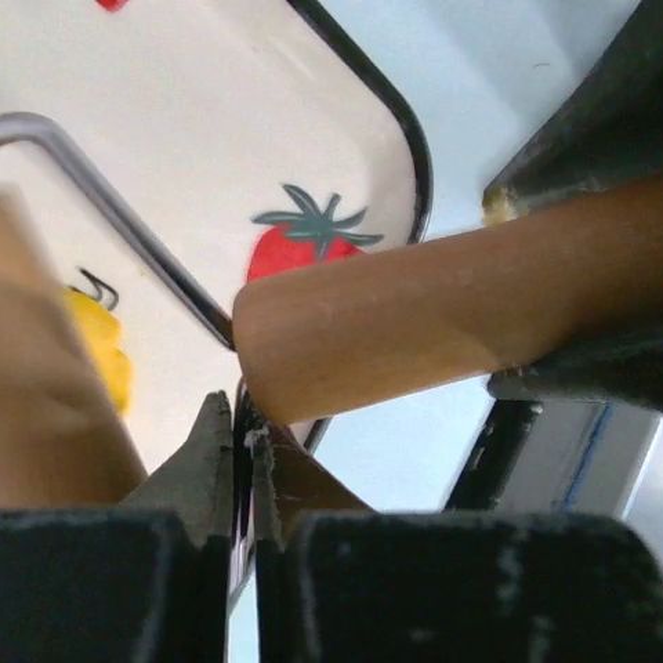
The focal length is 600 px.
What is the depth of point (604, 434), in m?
0.36
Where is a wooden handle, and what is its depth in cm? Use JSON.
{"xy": [362, 328], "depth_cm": 10.2}
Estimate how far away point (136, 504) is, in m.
0.08
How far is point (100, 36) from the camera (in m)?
0.19
